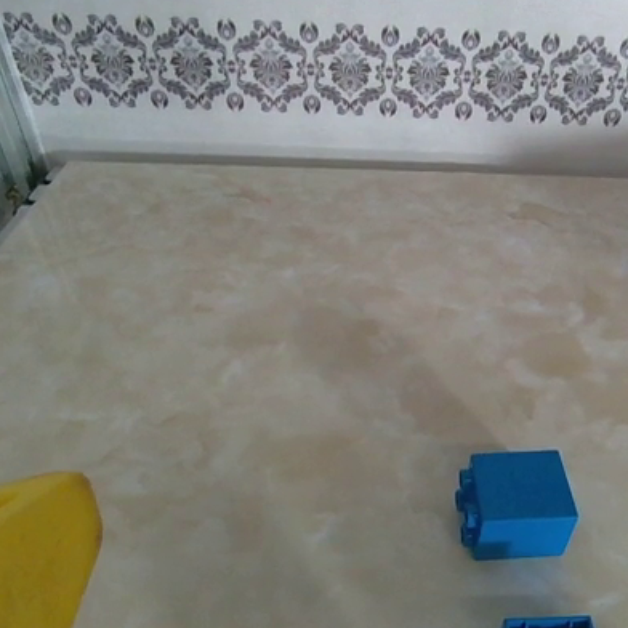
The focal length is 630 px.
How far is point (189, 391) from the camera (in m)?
0.33
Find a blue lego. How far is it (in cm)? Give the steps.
Pixel: (515, 497)
Opposite edges: (513, 453), (519, 557)
Span in pixels = √((519 - 513)² + (557 - 453)²) = 104 px
Real span ≈ 4.2 cm
Depth = focal length · real span / span in pixels = 630 · 4.2 / 104 = 25.4 cm
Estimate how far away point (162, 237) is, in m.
0.42
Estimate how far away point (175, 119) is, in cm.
50.2
